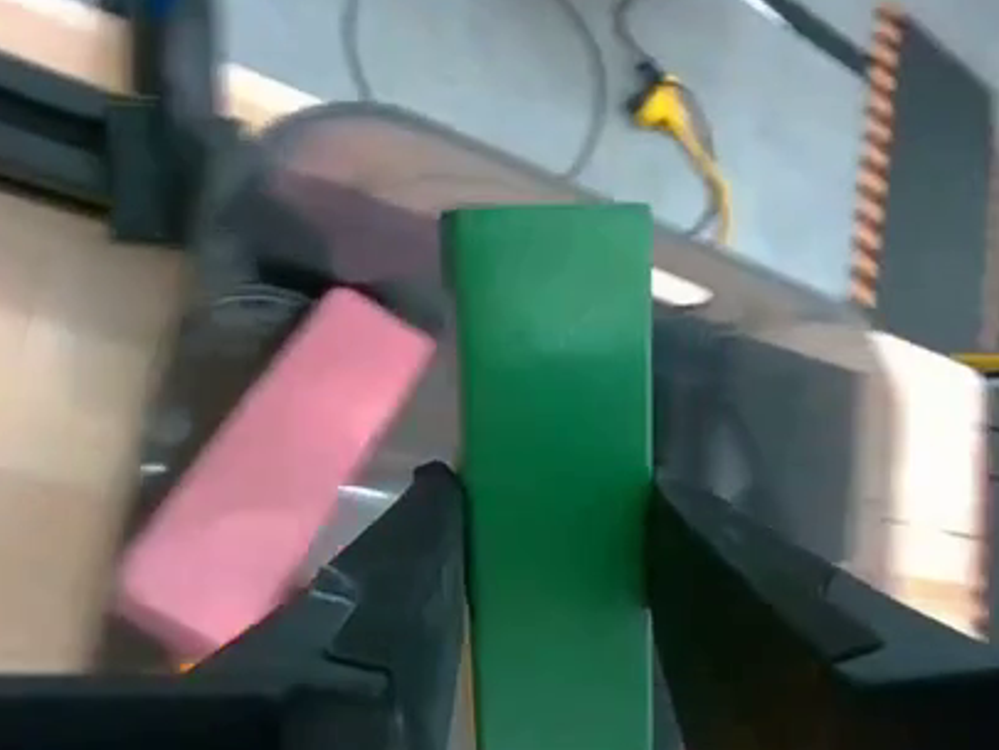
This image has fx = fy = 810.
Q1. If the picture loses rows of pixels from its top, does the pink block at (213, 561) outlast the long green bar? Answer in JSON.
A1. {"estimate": "yes"}

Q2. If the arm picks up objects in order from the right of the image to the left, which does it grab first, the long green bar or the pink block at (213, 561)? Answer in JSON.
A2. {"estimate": "the long green bar"}

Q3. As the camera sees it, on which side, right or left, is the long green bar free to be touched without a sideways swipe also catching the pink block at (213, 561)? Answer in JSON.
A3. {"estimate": "right"}

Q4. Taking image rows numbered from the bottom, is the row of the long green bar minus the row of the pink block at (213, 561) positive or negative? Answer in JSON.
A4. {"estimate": "positive"}

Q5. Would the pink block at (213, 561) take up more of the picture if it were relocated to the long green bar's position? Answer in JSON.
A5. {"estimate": "yes"}

